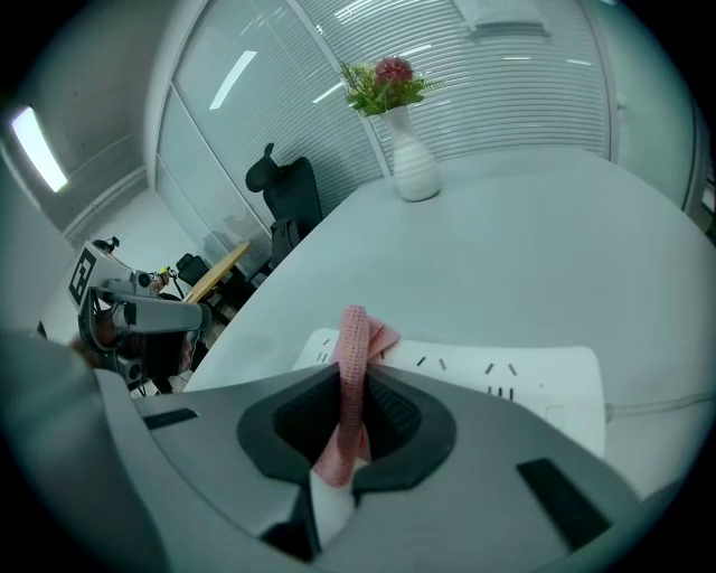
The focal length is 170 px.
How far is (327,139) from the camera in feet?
2.289

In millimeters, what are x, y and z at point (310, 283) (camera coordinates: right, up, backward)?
(-79, -4, -295)

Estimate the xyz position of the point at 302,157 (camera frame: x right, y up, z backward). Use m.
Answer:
(-0.243, 0.585, -0.670)

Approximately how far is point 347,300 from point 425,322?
0.105 m

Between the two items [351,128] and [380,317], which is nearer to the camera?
[380,317]

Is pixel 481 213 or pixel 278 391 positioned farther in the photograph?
pixel 481 213

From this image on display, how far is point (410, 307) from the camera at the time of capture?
0.169 meters

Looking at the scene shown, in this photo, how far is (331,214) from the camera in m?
0.612

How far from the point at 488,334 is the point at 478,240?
0.135m

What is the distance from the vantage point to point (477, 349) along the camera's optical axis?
0.090 m

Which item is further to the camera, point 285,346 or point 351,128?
point 351,128

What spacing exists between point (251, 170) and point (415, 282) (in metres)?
1.105

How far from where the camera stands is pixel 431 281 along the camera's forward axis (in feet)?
0.593

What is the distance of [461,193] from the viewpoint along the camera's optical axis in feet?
0.991

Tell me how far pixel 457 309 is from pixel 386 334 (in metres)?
0.076

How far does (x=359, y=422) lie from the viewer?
86 mm

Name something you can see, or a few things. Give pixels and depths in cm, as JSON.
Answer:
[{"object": "power strip", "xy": [491, 369], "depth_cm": 7.7}, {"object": "pink cloth", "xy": [355, 336], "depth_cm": 9.1}]

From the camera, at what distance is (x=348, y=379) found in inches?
3.38
